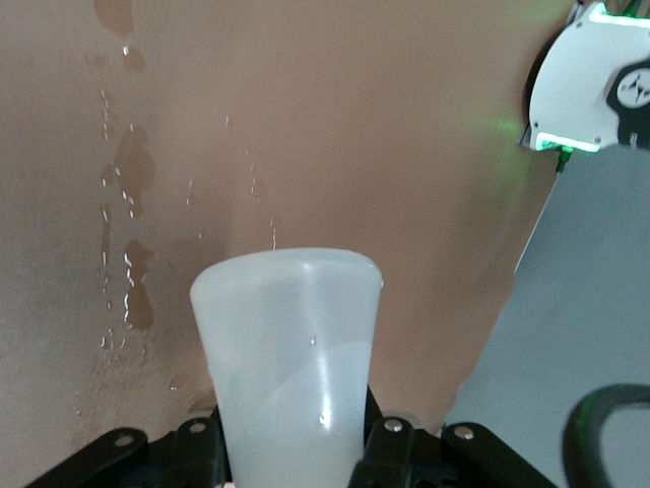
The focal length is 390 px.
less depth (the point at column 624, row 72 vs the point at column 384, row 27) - the point at column 384, row 27
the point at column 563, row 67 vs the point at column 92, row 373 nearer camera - the point at column 92, row 373
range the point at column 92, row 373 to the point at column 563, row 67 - 0.602 meters
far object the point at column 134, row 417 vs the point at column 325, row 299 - the point at column 134, row 417
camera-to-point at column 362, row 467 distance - 0.091 meters
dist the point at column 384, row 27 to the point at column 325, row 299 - 0.304 meters
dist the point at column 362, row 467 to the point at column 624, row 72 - 0.536 meters
